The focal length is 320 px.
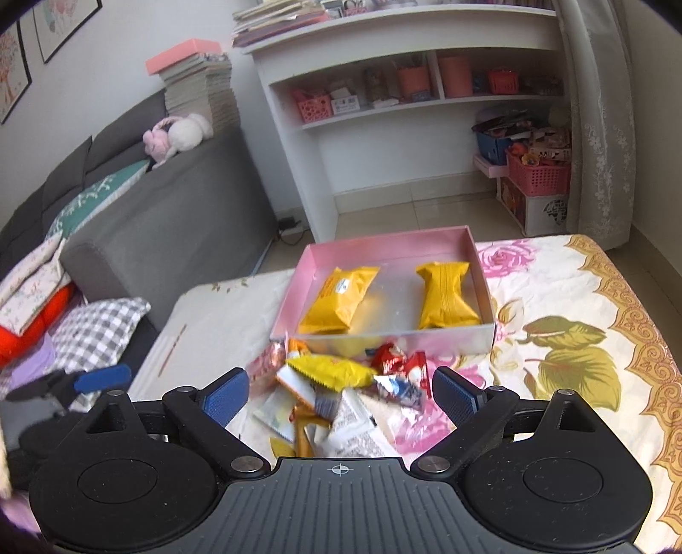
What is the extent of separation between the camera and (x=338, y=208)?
134.8 centimetres

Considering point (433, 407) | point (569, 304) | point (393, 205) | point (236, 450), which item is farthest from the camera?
point (393, 205)

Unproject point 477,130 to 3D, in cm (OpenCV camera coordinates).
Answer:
(51.7, -62.7, 101.3)

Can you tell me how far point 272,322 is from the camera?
45.1 cm

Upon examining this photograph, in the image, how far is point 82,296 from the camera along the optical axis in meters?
0.575

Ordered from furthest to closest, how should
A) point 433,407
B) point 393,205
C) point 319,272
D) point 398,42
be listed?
1. point 393,205
2. point 398,42
3. point 319,272
4. point 433,407

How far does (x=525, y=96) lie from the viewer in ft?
2.584

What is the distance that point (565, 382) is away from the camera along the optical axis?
0.855 feet

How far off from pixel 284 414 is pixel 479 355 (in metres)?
0.220

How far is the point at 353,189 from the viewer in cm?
130.6

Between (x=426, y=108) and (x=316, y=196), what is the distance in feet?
1.827

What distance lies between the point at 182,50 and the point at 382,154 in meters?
0.856

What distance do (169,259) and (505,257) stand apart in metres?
0.690

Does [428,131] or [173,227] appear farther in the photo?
[428,131]

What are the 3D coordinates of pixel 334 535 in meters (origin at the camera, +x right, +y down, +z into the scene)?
(-0.001, 0.037, 0.039)

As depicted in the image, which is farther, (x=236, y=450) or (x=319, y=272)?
(x=319, y=272)

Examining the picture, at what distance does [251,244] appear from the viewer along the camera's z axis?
1.073 meters

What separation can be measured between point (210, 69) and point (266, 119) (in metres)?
0.328

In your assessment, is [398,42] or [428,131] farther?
[428,131]

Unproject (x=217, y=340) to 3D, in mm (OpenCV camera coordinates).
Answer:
(-188, 68, 452)

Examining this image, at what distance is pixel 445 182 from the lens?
1.227 m

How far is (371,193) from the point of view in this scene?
51.07 inches

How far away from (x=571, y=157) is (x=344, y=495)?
1017 mm
